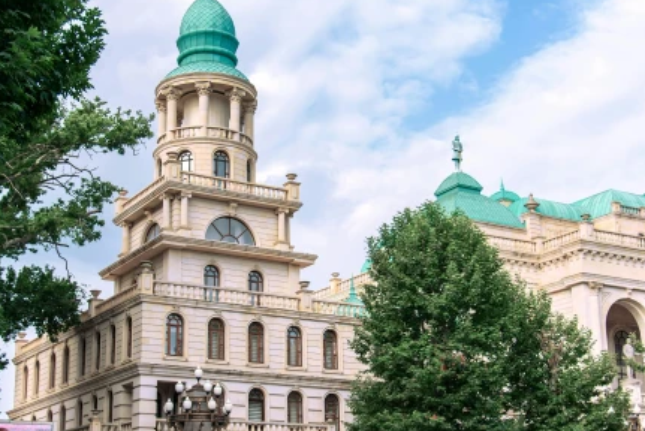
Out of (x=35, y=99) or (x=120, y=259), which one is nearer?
(x=35, y=99)

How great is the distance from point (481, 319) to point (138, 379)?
13.6 m

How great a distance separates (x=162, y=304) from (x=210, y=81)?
11.3 m

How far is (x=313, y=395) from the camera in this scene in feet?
136

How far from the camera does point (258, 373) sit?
1573 inches

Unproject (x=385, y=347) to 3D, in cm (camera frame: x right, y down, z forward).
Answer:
(215, 457, 3323)

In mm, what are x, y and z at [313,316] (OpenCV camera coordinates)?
(-405, 4453, 42357)

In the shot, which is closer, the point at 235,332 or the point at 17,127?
the point at 17,127

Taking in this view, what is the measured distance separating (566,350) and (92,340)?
69.8ft

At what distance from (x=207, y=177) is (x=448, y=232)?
12.4 metres

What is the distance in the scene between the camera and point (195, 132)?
4402 centimetres

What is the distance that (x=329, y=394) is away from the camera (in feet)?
139

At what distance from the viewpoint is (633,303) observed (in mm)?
46852

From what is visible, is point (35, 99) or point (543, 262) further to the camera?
point (543, 262)

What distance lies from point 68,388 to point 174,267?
30.5 feet

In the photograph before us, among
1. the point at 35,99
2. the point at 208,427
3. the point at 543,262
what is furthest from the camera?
the point at 543,262

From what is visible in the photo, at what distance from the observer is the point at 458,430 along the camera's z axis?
31.8 m

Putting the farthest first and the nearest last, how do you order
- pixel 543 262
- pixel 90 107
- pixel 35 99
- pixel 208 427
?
pixel 543 262 → pixel 90 107 → pixel 208 427 → pixel 35 99

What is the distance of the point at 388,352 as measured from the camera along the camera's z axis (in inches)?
1297

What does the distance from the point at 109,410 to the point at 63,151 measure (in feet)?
37.1

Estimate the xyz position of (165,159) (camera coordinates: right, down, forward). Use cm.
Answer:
(-725, -259, 4423)

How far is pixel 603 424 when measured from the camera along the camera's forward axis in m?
32.8

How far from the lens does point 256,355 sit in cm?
4084
